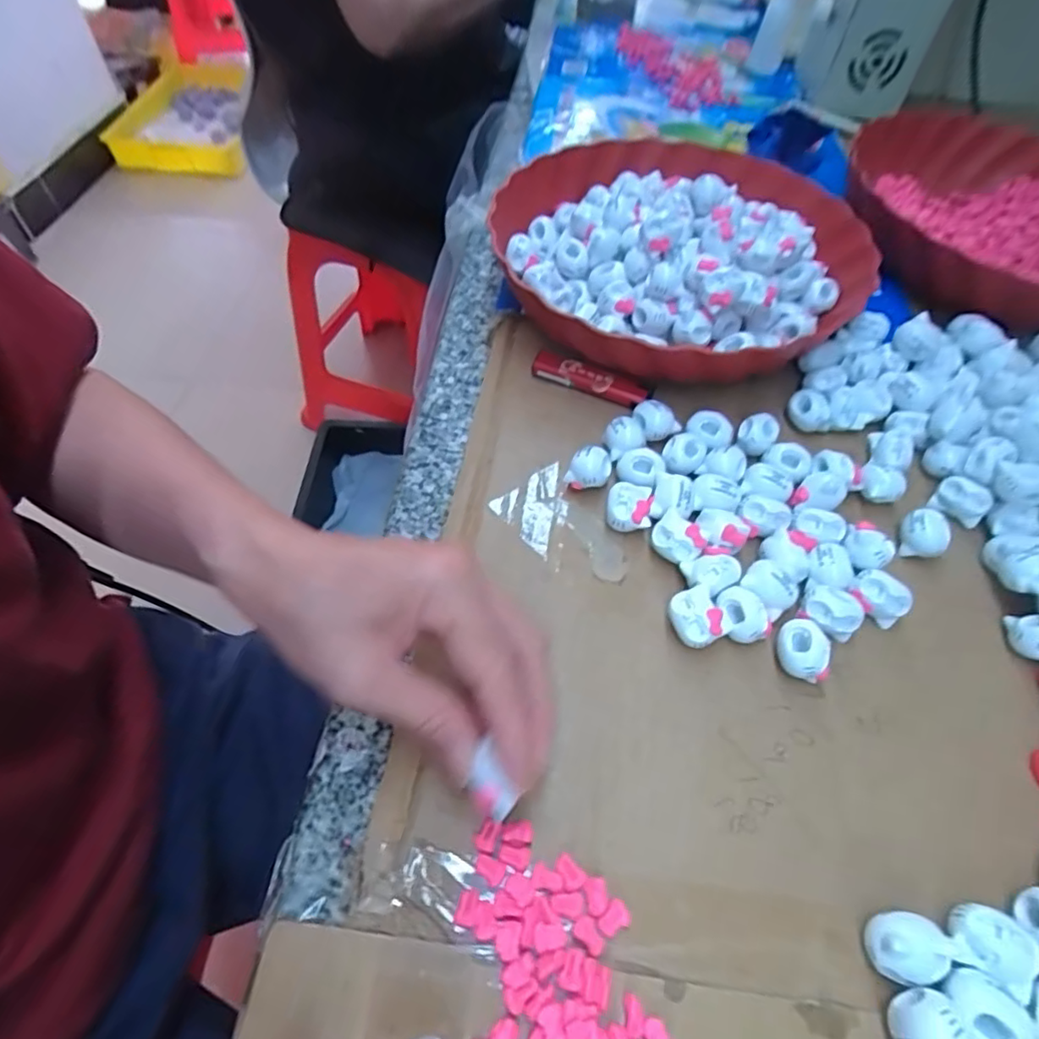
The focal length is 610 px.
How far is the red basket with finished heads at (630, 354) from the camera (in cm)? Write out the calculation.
Endpoints: (492, 248), (878, 279)
Physical size ≈ 25.9 cm
Size in pixels = √((878 - 492)² + (279 - 248)²) = 387 px
Depth = focal length · physical size / size in pixels = 610 · 25.9 / 387 = 40.8 cm
